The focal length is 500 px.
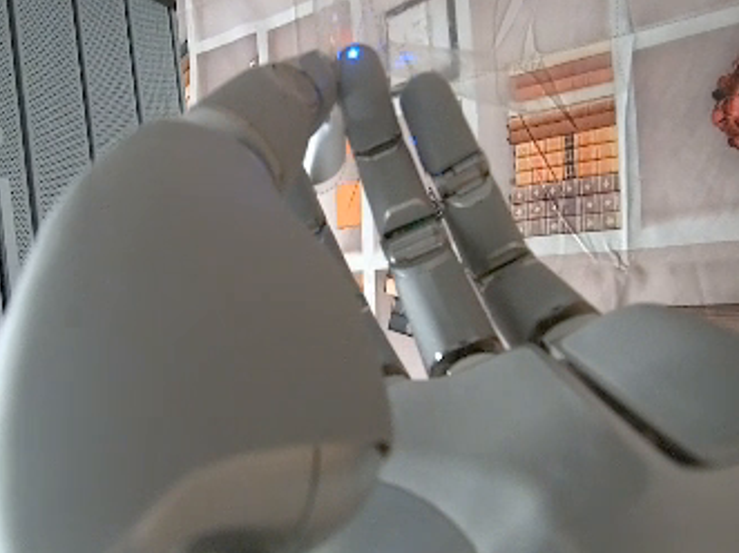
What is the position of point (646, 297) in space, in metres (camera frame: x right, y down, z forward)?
(0.271, 0.018, 0.550)

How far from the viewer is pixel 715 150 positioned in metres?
0.53

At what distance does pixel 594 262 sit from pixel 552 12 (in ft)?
0.84

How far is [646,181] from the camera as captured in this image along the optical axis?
548 millimetres

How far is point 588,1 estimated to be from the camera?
56.5cm

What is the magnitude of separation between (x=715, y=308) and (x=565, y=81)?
0.26m

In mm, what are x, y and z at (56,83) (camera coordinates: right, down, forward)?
(-878, -499, 1263)

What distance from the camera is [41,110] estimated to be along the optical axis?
121.7 centimetres

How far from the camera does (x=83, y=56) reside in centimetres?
135.2

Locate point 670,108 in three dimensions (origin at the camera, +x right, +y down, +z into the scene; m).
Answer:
(0.291, -0.154, 0.539)

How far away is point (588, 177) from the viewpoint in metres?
0.57

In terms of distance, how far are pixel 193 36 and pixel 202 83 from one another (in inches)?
3.19

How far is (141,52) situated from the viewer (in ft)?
5.10

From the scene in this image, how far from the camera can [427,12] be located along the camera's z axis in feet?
2.09

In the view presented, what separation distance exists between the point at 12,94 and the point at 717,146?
143.0 cm

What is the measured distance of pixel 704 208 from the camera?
1.741 feet
